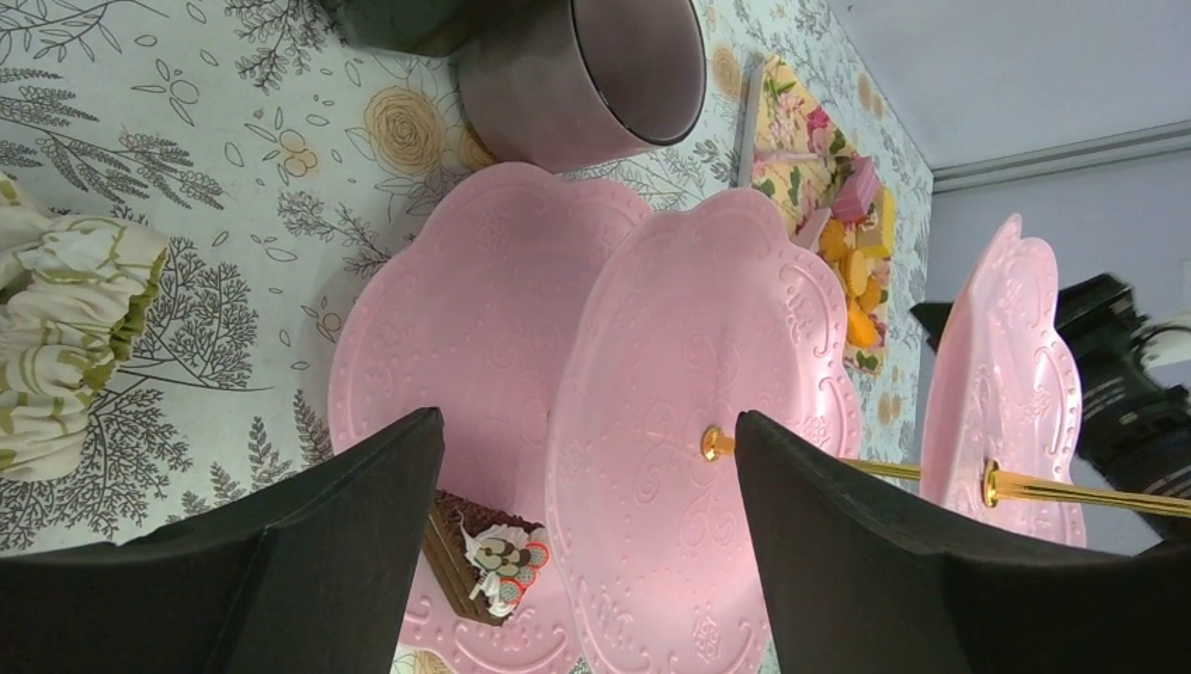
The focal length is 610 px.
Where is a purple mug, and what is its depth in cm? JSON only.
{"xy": [584, 76], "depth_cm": 23.1}
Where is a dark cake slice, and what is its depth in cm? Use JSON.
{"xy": [485, 575], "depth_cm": 24.5}
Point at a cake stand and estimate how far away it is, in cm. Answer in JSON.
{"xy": [1003, 406], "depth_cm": 18.7}
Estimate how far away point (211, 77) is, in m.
0.214
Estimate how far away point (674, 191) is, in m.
0.410
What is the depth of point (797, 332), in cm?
27.4
